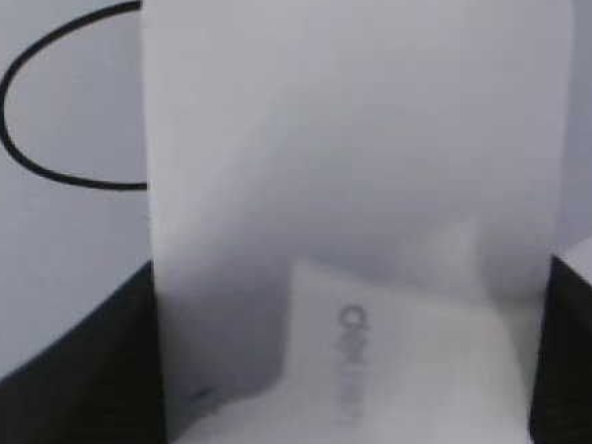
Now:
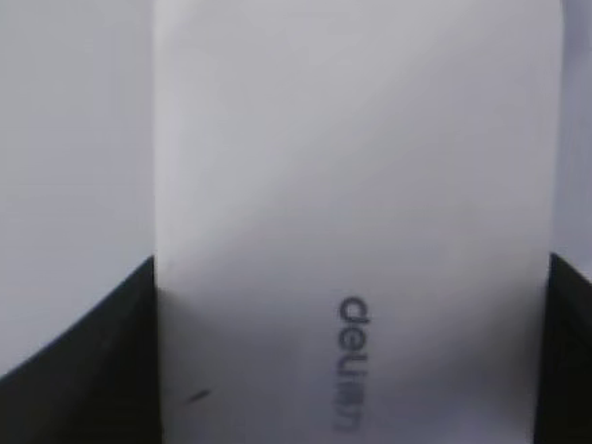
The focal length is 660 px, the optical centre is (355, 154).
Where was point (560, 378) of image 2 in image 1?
on the gripper
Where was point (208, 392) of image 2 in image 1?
moved
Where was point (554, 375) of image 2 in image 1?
on the gripper
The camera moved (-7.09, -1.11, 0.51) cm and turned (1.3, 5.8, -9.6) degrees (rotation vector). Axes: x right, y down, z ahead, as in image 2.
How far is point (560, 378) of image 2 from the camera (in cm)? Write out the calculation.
Match in image 1: it moves with the camera, so can't triangulate
Depth by eye: about 9.8 cm
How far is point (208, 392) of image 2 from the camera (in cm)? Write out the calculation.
Match in image 1: it moved, so can't triangulate
Depth by eye: about 10.2 cm
